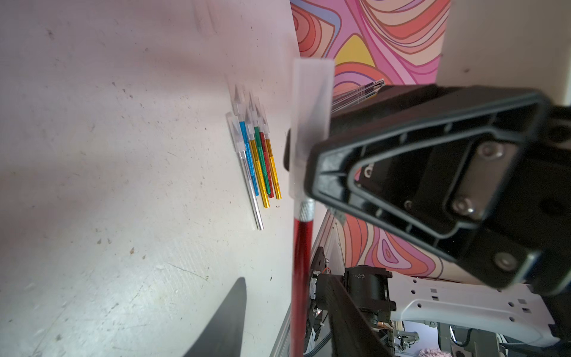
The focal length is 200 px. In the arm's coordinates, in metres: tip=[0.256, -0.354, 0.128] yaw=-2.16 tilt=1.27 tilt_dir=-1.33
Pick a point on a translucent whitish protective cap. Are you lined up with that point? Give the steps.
Translucent whitish protective cap: pixel (230, 118)
Spot straight below the gripper: (142, 274)
Offset right in the image: about 0.066 m
Offset up in the image: about 0.155 m
Image right, in the arm's axes = (cos(yaw), sin(yaw)) = (cos(-2.16), sin(-2.16)) = (-0.556, -0.831)
Image up, in the arm's axes = (-sin(yaw), cos(yaw)) = (0.831, -0.556)
Move = offset right * image right + offset up * image up = 0.066 * (-0.556, -0.831) + 0.155 * (0.831, -0.556) = (0.092, -0.141) m
New position = tip + move = (0.256, -0.354) + (0.092, -0.141) = (0.348, -0.495) m
Length of the move = sqrt(0.092^2 + (-0.141)^2) = 0.168 m
Lined up (within 0.02 m)? 0.168 >= 0.02, so no
